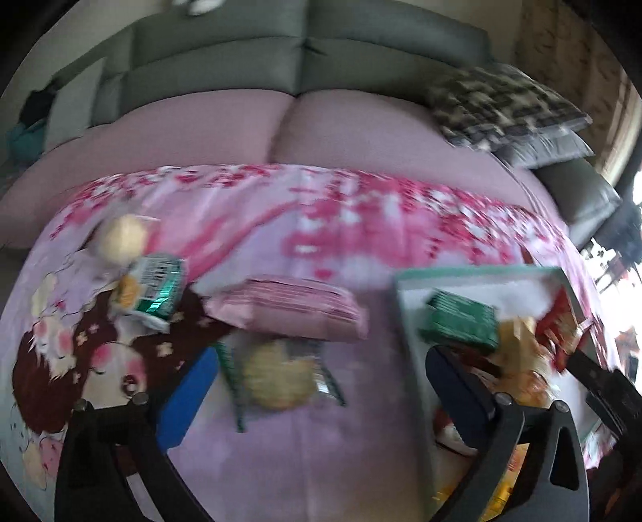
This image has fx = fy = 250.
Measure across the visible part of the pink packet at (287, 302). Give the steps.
True size ≈ 4.0 cm
Opposite edges: (284, 335), (290, 277)
Apparent size = sqrt((290 - 284)^2 + (335 - 277)^2) = 58 px
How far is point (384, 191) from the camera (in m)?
0.297
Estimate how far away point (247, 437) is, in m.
0.140
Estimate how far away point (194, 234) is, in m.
0.234
